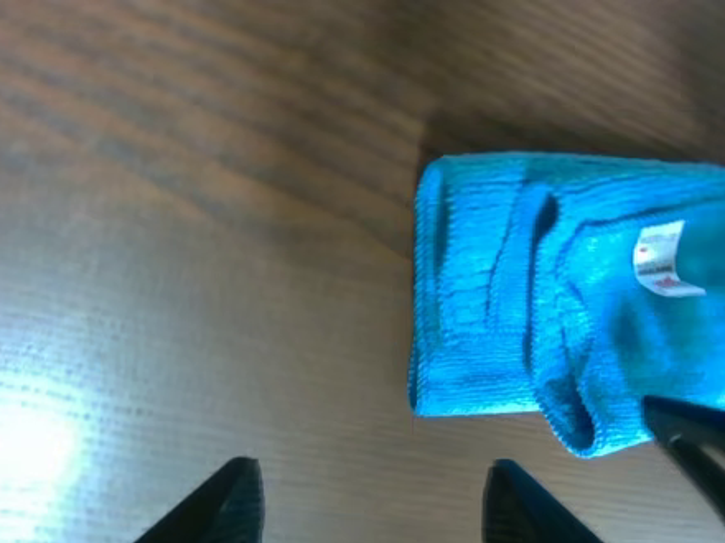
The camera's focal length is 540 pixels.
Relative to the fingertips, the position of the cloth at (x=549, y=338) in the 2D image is higher.
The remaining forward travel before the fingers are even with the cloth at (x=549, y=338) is 4.5 inches.
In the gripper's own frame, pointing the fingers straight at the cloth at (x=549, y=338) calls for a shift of 2.9 inches right and 1.5 inches down.
